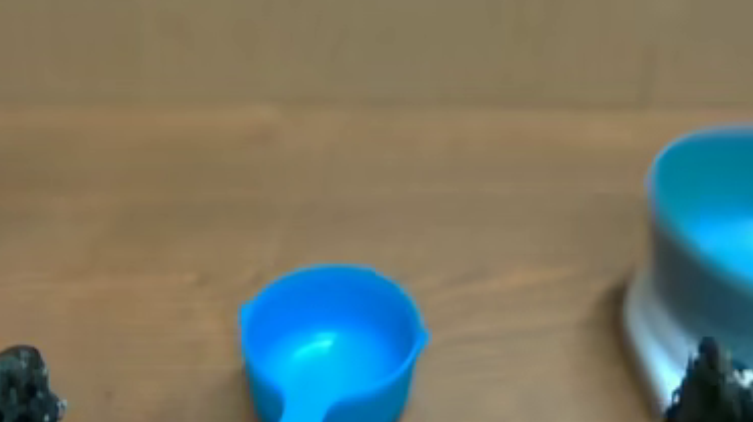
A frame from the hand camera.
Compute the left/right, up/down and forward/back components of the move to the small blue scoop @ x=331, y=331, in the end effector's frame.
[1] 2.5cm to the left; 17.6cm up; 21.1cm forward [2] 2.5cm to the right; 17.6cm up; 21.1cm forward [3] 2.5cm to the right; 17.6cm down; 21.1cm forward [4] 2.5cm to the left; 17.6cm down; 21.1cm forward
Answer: [4]
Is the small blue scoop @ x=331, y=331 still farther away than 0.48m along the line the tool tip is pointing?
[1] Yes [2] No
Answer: [2]
